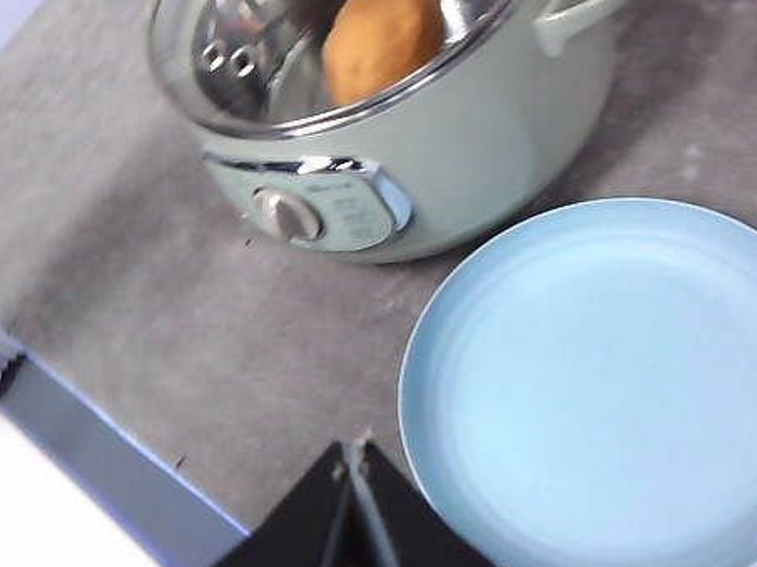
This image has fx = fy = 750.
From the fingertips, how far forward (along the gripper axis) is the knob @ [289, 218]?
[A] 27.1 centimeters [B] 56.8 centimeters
[A] 27.1 centimeters
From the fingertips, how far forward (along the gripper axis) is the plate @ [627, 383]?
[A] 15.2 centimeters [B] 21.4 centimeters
[B] 21.4 centimeters
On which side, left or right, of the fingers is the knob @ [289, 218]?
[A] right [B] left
[B] left
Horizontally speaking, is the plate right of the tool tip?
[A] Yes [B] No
[A] Yes
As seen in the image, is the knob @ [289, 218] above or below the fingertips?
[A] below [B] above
[B] above
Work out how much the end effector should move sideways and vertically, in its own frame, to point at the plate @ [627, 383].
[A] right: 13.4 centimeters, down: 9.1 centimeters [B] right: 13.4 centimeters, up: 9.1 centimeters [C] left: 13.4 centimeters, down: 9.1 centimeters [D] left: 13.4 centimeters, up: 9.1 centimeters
[A] right: 13.4 centimeters, down: 9.1 centimeters
